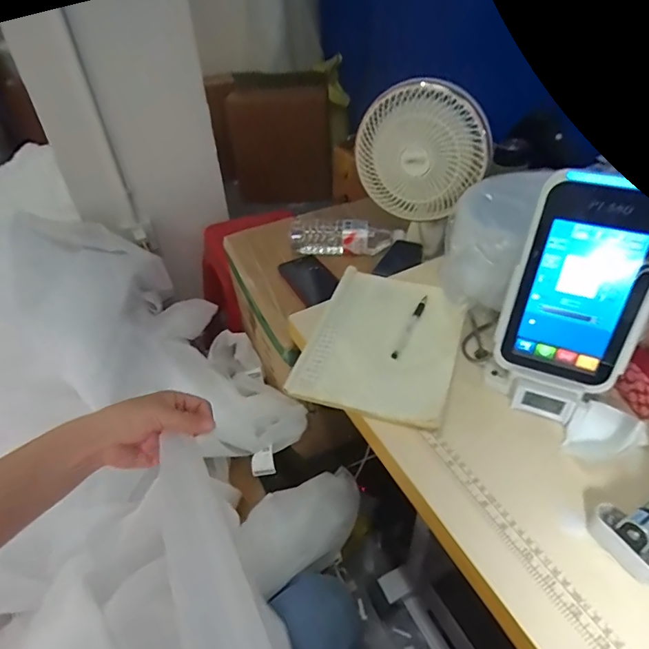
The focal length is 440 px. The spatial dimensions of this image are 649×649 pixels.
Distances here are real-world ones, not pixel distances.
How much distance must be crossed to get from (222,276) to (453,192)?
2.789 ft

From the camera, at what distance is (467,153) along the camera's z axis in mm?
697

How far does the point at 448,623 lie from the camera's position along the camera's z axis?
95.7 cm

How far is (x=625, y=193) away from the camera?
41.7 cm

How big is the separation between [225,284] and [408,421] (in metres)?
1.003

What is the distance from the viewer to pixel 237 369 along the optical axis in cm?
105.4

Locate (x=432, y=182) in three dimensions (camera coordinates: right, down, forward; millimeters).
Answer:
(178, -234, 732)

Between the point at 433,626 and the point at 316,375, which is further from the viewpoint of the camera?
the point at 433,626

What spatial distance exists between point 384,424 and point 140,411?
262 mm

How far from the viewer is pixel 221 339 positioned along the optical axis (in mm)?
1029

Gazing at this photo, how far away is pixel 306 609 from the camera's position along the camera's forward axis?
1.732ft

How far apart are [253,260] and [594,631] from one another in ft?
2.586

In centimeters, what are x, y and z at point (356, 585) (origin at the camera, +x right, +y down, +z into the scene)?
(7.8, 63.4, 107.2)

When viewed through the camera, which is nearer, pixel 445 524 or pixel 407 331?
pixel 445 524

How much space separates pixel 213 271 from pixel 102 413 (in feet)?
3.380

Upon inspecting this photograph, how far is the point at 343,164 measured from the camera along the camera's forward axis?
1649 millimetres

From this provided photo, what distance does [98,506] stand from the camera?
27.52 inches

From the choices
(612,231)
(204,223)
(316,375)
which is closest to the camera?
(612,231)

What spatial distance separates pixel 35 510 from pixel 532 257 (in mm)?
547

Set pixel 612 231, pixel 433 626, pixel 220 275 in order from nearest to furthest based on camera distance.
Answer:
pixel 612 231 → pixel 433 626 → pixel 220 275

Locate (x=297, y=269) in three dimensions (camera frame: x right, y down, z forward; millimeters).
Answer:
(-56, -113, 905)

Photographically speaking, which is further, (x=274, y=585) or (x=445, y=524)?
(x=274, y=585)

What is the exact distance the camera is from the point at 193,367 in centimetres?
94.7
